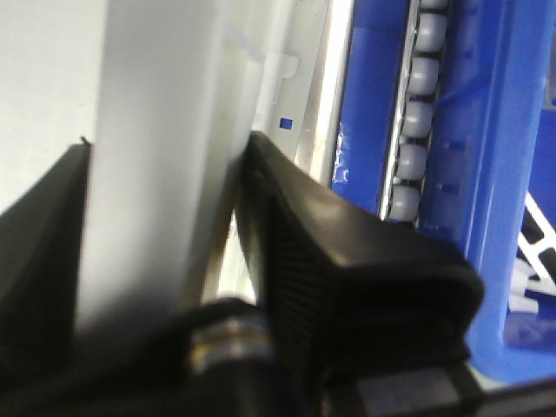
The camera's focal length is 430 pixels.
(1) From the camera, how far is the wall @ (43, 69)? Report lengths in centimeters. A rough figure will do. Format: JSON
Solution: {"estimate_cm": 27}
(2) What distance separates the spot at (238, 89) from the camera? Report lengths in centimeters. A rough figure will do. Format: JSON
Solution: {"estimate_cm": 9}
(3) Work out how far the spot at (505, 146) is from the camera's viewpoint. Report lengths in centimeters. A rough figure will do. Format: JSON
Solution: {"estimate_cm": 20}
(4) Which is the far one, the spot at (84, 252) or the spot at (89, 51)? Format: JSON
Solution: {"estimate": "spot at (89, 51)"}
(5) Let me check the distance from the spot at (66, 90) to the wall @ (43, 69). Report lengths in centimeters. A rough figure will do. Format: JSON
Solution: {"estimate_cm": 2}
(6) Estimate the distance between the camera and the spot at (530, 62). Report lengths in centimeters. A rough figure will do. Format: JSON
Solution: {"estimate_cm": 19}
